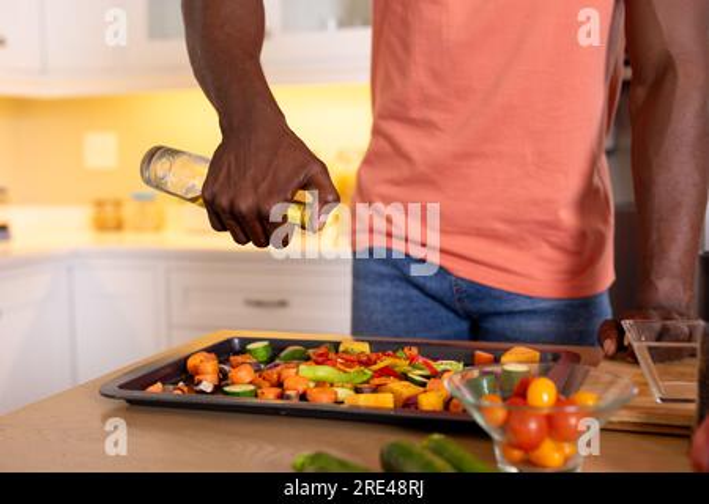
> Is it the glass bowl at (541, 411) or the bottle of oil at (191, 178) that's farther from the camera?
The bottle of oil
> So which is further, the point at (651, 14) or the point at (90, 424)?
The point at (651, 14)
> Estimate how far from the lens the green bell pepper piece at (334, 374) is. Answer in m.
1.31m
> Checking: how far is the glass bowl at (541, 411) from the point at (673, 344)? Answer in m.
0.31m
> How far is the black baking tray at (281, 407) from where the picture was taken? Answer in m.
1.23m
